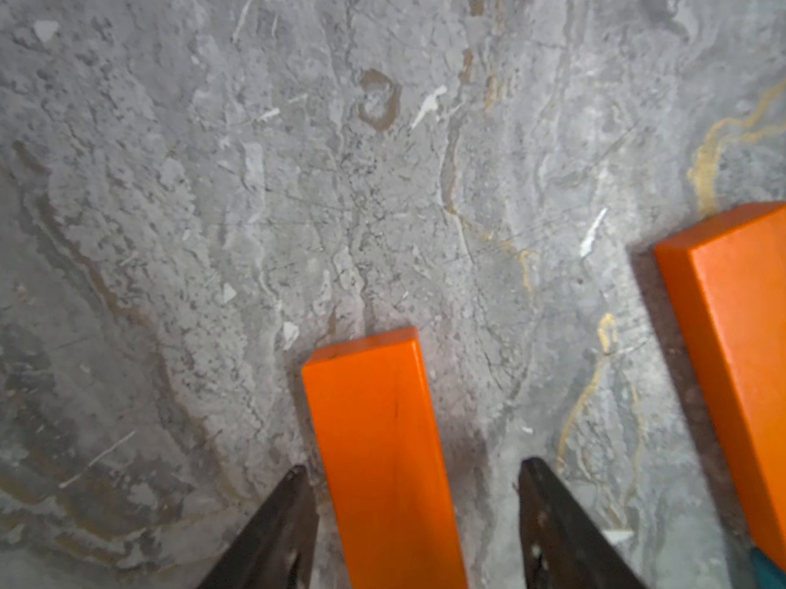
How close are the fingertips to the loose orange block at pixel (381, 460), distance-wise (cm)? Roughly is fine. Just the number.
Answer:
1
